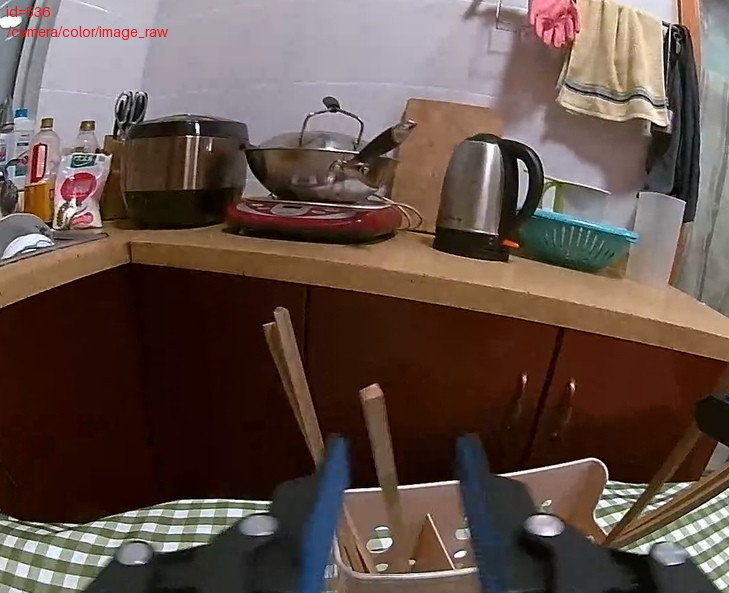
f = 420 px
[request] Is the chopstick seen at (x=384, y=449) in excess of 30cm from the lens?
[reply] No
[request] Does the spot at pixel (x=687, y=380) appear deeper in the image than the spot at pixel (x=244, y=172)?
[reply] No
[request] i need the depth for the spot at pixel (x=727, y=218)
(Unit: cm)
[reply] 107.8cm
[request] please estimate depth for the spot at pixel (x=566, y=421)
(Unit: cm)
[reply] 54.9cm
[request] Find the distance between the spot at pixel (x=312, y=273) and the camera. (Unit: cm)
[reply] 58.8cm
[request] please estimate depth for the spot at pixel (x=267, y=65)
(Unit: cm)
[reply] 109.9cm
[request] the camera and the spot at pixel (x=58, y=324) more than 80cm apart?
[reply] No
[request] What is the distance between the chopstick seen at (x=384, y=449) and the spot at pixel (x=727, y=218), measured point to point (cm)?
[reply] 163.1cm
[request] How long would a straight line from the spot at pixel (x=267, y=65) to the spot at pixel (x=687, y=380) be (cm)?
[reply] 128.8cm
